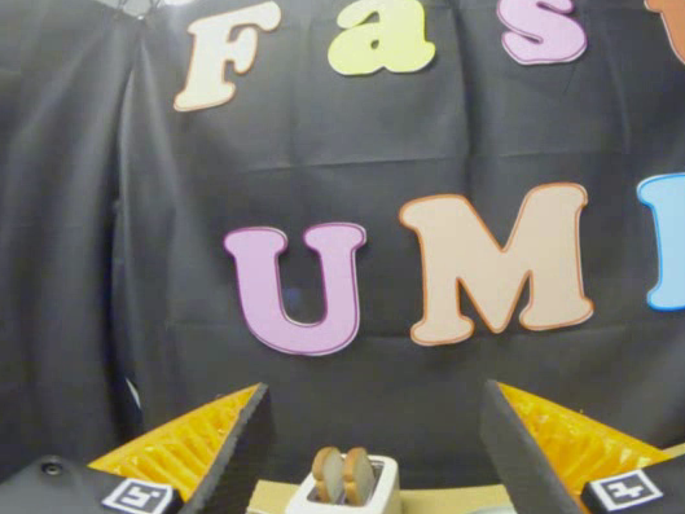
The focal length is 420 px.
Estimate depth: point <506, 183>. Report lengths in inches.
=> 28.5 in.
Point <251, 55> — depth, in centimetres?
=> 88.1 cm.
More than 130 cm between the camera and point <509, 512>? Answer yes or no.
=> No.
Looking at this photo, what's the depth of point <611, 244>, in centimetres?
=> 66.7 cm.
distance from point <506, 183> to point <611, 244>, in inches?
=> 9.5 in.
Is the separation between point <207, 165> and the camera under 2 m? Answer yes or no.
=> Yes.
